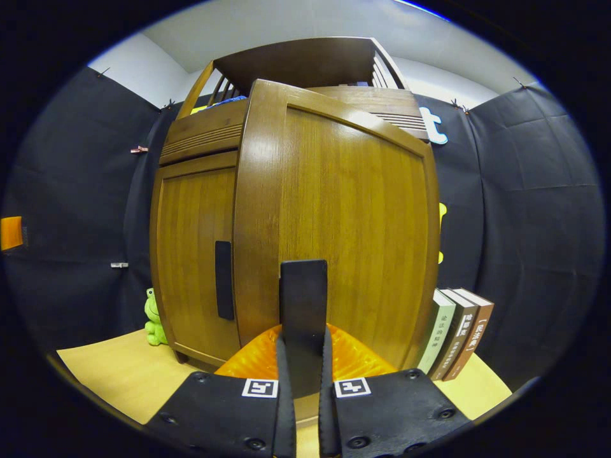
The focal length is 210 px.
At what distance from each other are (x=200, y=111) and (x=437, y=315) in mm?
773

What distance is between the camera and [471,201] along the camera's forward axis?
0.809 metres

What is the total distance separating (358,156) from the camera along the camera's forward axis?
19.5cm

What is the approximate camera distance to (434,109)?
84.5cm

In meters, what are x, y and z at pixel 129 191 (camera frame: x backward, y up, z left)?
(-0.746, 0.229, 0.903)

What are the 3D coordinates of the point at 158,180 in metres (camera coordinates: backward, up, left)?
(-0.359, 0.126, 0.327)

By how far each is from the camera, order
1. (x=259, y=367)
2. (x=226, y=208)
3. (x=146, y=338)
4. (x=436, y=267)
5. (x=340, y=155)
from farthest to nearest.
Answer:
1. (x=146, y=338)
2. (x=226, y=208)
3. (x=436, y=267)
4. (x=340, y=155)
5. (x=259, y=367)

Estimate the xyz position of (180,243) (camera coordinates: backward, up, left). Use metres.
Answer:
(-0.346, -0.030, 0.244)

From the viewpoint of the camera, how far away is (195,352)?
13.74 inches

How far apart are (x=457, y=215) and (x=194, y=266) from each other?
110.6cm

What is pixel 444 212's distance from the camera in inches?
33.01

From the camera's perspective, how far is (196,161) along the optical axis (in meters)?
0.345

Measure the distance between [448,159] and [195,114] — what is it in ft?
3.650

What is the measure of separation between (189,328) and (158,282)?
136 millimetres

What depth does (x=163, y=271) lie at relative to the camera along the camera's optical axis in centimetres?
35.2

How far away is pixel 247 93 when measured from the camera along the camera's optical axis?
2.380 ft

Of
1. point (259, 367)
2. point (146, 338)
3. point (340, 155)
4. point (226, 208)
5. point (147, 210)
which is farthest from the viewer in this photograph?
point (147, 210)

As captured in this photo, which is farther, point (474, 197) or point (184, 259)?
point (474, 197)

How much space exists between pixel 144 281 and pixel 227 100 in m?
0.985

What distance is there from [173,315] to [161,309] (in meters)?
0.036

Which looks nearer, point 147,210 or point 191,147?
point 191,147

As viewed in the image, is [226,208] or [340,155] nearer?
[340,155]

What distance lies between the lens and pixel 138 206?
0.776 m
